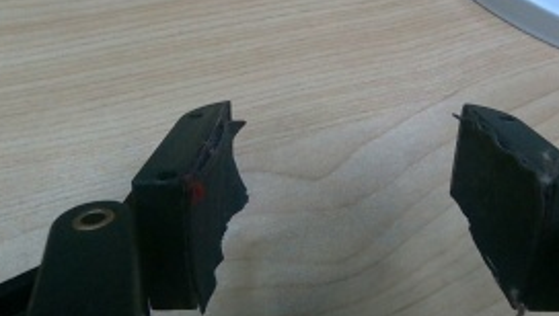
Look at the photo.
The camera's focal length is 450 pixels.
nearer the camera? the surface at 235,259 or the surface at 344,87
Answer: the surface at 235,259
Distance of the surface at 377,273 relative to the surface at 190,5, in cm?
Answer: 11.6 cm
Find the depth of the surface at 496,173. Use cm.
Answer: 8.2 cm
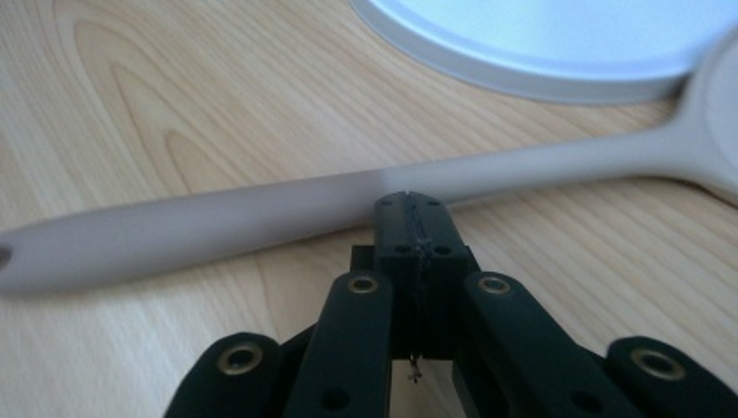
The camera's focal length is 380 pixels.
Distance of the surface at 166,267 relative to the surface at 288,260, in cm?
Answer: 3.5 cm
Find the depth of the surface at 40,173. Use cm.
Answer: 13.2 cm
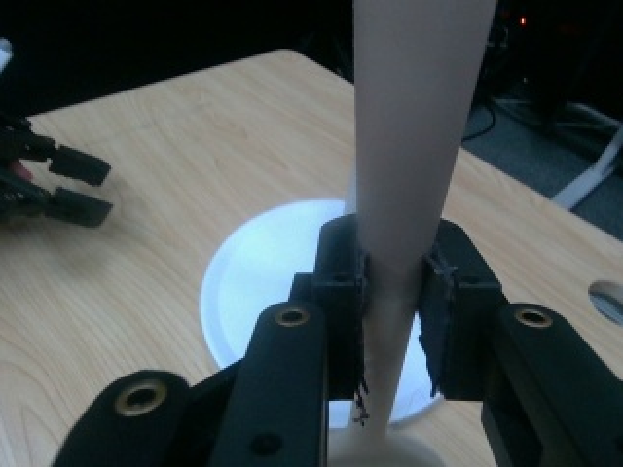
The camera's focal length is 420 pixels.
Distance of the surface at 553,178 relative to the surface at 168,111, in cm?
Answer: 141.3 cm
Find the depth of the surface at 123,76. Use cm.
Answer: 133.2 cm
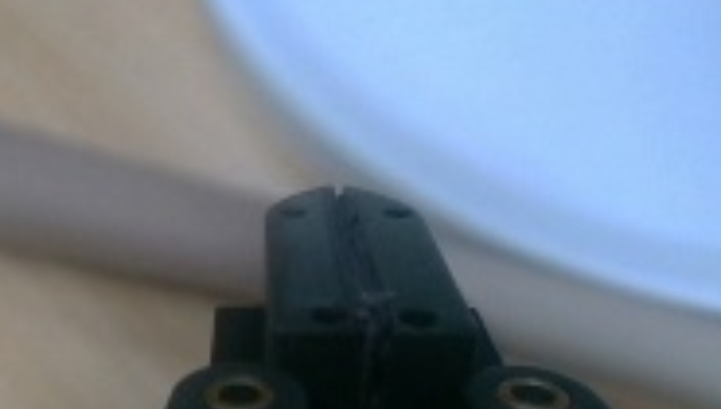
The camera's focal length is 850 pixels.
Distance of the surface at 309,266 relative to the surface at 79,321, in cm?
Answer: 5.7 cm
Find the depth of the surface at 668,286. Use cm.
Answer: 12.2 cm
